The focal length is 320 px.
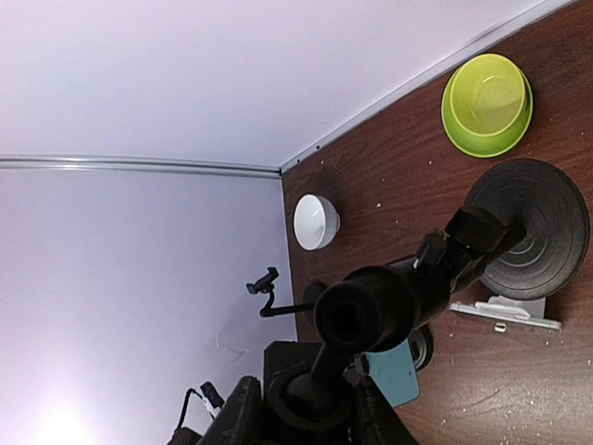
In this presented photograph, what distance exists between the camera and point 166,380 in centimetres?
70.6

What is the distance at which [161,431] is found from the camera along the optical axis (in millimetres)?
663

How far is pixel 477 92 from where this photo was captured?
1.243 feet

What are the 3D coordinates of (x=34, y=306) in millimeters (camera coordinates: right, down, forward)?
(-631, 204, 575)

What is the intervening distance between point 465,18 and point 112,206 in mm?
842

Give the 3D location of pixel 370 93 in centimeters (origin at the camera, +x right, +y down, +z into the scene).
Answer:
(14.1, -24.6, 56.6)

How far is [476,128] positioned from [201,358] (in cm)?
79.2

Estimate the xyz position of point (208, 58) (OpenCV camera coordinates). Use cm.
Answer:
(-13.8, -25.5, 44.1)

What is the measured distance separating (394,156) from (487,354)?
37.2cm

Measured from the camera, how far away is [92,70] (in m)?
0.41

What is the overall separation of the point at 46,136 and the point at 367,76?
2.339 ft

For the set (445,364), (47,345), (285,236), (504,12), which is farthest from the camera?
(285,236)

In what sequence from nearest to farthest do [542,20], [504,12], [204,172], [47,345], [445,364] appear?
[542,20] → [504,12] → [445,364] → [47,345] → [204,172]

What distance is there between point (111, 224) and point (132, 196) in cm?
9.1

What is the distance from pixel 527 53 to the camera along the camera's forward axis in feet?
1.05

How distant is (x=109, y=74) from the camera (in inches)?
17.01

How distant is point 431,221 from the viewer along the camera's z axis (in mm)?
489

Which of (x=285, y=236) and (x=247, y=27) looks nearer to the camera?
(x=247, y=27)

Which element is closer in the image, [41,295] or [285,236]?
[41,295]

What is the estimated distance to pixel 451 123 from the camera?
0.43 m

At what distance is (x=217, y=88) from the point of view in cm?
52.6

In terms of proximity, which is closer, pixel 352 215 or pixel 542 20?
pixel 542 20

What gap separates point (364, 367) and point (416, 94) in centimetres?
44.4
